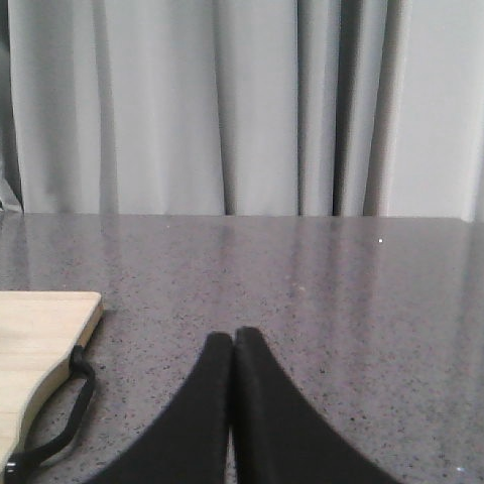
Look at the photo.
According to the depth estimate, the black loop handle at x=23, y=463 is 23.0 cm from the camera.
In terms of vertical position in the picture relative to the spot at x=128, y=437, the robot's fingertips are further up.
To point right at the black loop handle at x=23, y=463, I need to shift 9.9 cm left and 11.0 cm down.
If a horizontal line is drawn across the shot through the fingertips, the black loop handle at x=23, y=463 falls below it.
